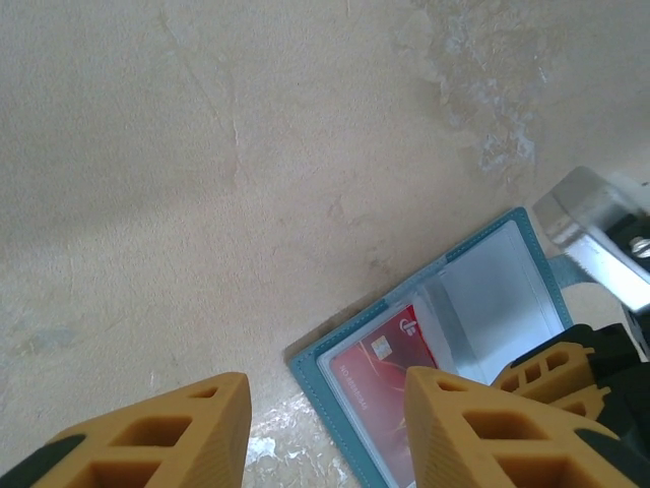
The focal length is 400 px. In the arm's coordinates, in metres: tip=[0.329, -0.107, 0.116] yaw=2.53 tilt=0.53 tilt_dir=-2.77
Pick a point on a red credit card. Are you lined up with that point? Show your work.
Red credit card: pixel (391, 356)
Where the gripper would land: (259, 309)
Offset right in the image ≈ 0.070 m
Offset up in the image ≈ -0.029 m
Image right, in the arm's axes = (cos(yaw), sin(yaw)) = (cos(2.53), sin(2.53)) = (-0.819, 0.574)
Image up, in the arm's axes = (-sin(yaw), cos(yaw)) = (-0.574, -0.819)
Move = offset right × image right + offset up × image up = 0.070 × (-0.819, 0.574) + (-0.029) × (-0.574, -0.819) = (-0.041, 0.064) m
Target = tip + move = (0.329, -0.107) + (-0.041, 0.064) = (0.288, -0.043) m
Distance to move = √((-0.041)² + 0.064²) = 0.076 m
Lined up (within 0.02 m)? 0.076 ≥ 0.02, so no
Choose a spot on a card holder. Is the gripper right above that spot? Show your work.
Card holder: pixel (315, 368)
Where the gripper would land: (259, 309)
Offset right in the image ≈ 0.028 m
Offset up in the image ≈ -0.032 m
Image right, in the arm's axes = (cos(yaw), sin(yaw)) = (cos(2.53), sin(2.53)) = (-0.819, 0.574)
Image up, in the arm's axes = (-sin(yaw), cos(yaw)) = (-0.574, -0.819)
Move = offset right × image right + offset up × image up = 0.028 × (-0.819, 0.574) + (-0.032) × (-0.574, -0.819) = (-0.005, 0.042) m
Target = tip + move = (0.329, -0.107) + (-0.005, 0.042) = (0.324, -0.065) m
Distance to move = √((-0.005)² + 0.042²) = 0.042 m
Lined up (within 0.02 m)? 0.042 ≥ 0.02, so no
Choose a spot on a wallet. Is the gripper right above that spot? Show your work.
Wallet: pixel (325, 407)
Where the gripper would land: (259, 309)
Offset right in the image ≈ 0.034 m
Offset up in the image ≈ -0.052 m
Image right, in the arm's axes = (cos(yaw), sin(yaw)) = (cos(2.53), sin(2.53)) = (-0.819, 0.574)
Image up, in the arm's axes = (-sin(yaw), cos(yaw)) = (-0.574, -0.819)
Move = offset right × image right + offset up × image up = 0.034 × (-0.819, 0.574) + (-0.052) × (-0.574, -0.819) = (0.002, 0.062) m
Target = tip + move = (0.329, -0.107) + (0.002, 0.062) = (0.331, -0.045) m
Distance to move = √(0.002² + 0.062²) = 0.062 m
Lined up (within 0.02 m)? 0.062 ≥ 0.02, so no
